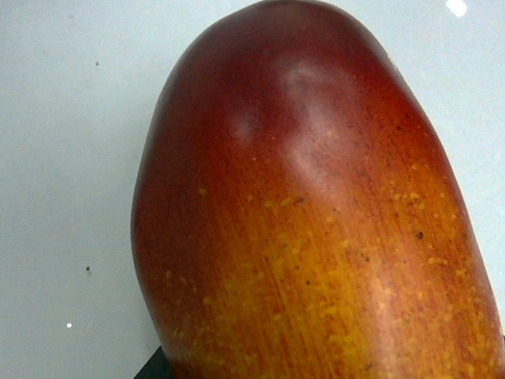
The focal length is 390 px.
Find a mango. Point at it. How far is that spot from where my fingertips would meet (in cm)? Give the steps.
Where the fingertips would meet: at (321, 298), depth ≈ 10.0 cm
Mango: at (317, 250), depth ≈ 5.8 cm
Ahead = object depth - fingertip depth = 5.8 - 10.0 = -4.2 cm
Right of the fingertips ≈ -0.4 cm
Down from the fingertips ≈ -1.7 cm
Total distance = sqrt(ahead^2 + right^2 + down^2) = sqrt((-4.2)^2 + (-0.4)^2 + (-1.7)^2) = 4.5 cm
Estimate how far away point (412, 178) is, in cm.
6.3
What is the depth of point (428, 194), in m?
0.063
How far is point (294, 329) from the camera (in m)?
0.057
